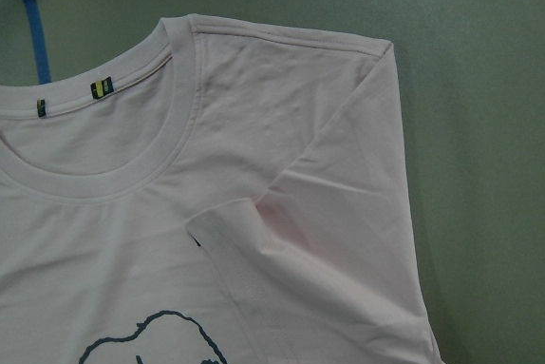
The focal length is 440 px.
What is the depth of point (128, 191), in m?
0.310
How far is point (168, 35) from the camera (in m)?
0.303
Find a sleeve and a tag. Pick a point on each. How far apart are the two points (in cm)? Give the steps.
Sleeve: at (313, 258), depth ≈ 28.6 cm
Tag: at (101, 87), depth ≈ 31.2 cm
Difference across the image ≈ 19.0 cm
Depth difference = 31.2 - 28.6 = 2.6 cm
Distance = √(difference across the image² + depth difference²) = √(19.0² + 2.6²) = 19.2 cm
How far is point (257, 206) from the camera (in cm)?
29.3
